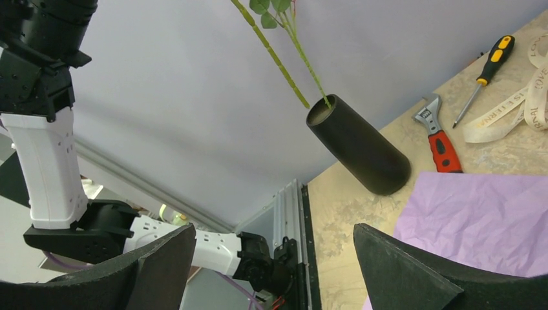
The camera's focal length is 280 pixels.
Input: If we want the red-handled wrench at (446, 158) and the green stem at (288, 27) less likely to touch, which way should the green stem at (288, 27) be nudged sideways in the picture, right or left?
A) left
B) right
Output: A
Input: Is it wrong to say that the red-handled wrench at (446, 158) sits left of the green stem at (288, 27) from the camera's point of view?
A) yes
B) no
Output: A
